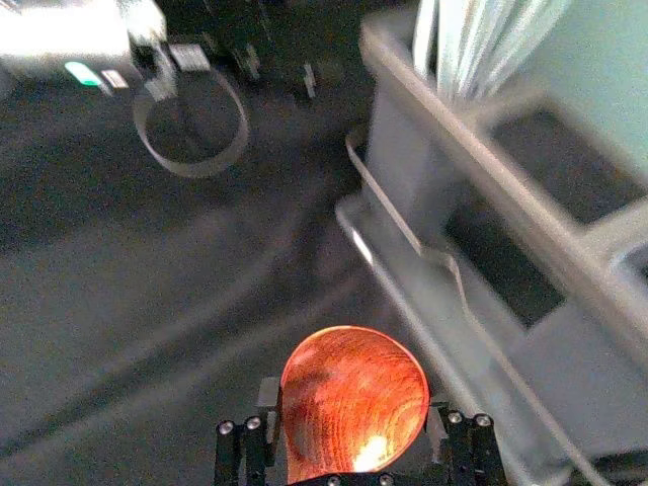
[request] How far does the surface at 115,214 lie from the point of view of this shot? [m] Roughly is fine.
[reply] 0.33 meters.
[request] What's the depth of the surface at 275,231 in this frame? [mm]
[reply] 326 millimeters.
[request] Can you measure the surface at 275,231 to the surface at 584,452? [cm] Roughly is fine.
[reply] 24 centimeters.
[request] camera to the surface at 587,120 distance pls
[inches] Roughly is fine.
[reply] 7 inches.
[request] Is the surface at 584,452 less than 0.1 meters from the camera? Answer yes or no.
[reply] No.
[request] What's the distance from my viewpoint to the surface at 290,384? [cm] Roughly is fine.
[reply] 16 centimeters.
